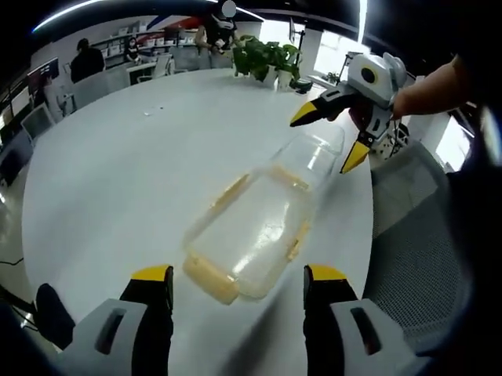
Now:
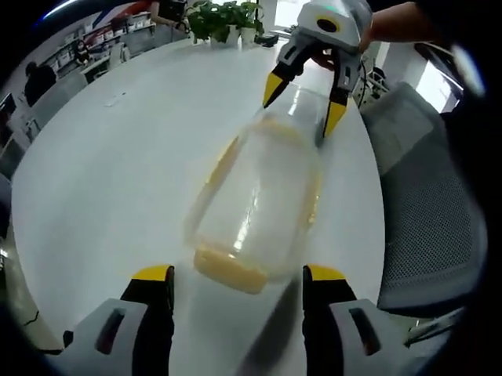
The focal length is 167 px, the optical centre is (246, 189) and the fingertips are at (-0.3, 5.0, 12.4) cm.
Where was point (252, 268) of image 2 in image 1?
[232, 281]
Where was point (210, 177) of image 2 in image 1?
[216, 202]
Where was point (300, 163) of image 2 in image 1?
[298, 209]
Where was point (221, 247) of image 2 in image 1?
[209, 258]
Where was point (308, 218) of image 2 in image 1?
[288, 254]
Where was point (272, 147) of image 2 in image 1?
[277, 191]
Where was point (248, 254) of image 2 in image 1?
[231, 270]
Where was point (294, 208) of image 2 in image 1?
[280, 244]
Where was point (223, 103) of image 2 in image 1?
[245, 141]
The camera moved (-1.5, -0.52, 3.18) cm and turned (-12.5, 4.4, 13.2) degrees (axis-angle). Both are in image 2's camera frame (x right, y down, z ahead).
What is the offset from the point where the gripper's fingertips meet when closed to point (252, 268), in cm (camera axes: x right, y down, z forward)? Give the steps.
Same point in image 1: (232, 281)
Lens distortion: too large to triangulate
Depth by eye ~ 13.1 cm
Right of the camera ~ 0.5 cm
Down from the camera ~ 6.7 cm
Offset = (right, down, depth) - fingertips = (0.5, 6.7, 13.1) - (-0.3, 5.0, 12.4) = (0.8, 1.7, 0.7) cm
Between the fingers? maybe
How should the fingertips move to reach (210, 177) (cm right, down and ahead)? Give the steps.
Same point in image 1: (216, 202)
Lens distortion: small
Corrected for the turn = (216, 202) rotated by (12.5, -4.4, -13.2) degrees = (202, 174)
Disparity in x = 202 - 210 = -8 px, too small to triangulate
Depth by eye ~ 17.7 cm
Right of the camera = (x - centre x) * depth / focal length = (210 - 246) * 17.7 / 167 = -3.8 cm
Down from the camera = (y - centre y) * depth / focal length = (177 - 189) * 17.7 / 167 = -1.3 cm
Offset = (right, down, depth) - fingertips = (-3.8, -1.3, 17.7) - (-0.3, 5.0, 12.4) = (-3.5, -6.3, 5.3) cm
Between the fingers? no
